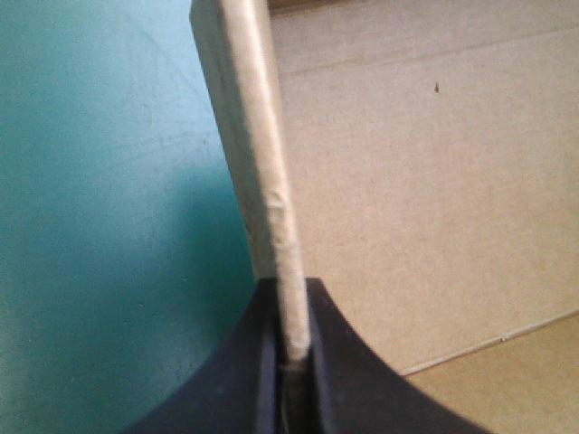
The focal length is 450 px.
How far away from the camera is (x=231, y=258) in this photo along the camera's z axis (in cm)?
30.3

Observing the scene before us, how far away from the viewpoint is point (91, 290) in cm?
27.8

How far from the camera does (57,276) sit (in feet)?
0.900

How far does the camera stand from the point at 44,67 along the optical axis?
0.956 feet

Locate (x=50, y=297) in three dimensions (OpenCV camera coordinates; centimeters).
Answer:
(-14.2, 6.2, 27.1)

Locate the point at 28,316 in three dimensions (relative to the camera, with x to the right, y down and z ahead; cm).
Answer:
(-15.2, 7.2, 26.7)

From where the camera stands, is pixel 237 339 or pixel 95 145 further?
pixel 95 145

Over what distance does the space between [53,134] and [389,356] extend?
0.789 ft

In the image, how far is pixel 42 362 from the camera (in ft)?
0.872

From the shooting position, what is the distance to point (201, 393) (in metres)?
0.069

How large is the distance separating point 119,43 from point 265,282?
255 mm

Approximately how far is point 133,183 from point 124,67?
8.0 centimetres

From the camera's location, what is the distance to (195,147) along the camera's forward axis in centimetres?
30.7

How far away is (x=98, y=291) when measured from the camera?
279mm

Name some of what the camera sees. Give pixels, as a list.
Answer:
- cover (407,199)
- box (424,181)

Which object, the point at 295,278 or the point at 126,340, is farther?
the point at 126,340
